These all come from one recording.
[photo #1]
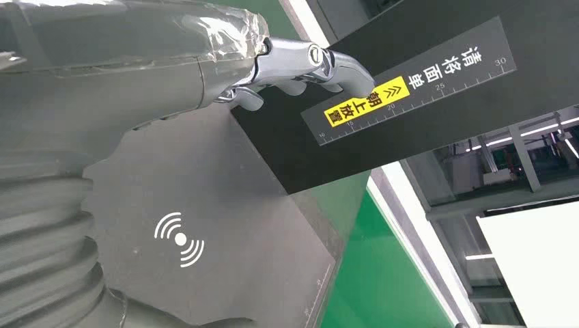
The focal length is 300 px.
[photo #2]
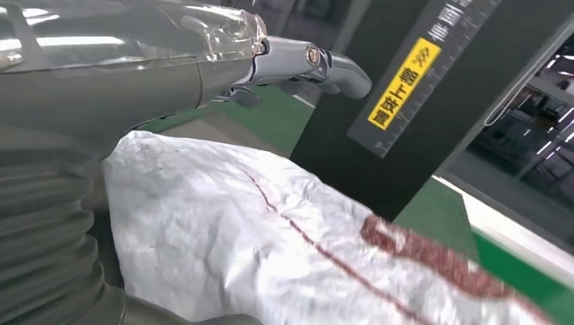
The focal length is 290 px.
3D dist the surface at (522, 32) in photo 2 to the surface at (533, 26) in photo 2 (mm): 8
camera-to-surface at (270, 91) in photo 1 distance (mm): 351
